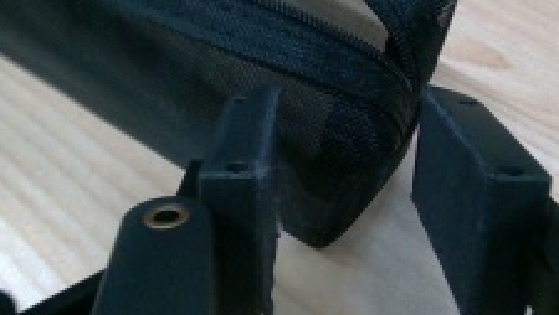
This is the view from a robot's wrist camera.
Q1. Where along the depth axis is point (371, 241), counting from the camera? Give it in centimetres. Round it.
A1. 16 cm

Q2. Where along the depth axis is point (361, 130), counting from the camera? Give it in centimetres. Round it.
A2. 11 cm

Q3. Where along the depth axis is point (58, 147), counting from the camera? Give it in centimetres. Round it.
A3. 17 cm

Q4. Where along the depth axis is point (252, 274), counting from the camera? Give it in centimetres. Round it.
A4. 8 cm

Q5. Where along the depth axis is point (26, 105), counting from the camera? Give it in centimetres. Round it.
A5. 18 cm

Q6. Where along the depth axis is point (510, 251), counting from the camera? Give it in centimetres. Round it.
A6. 7 cm

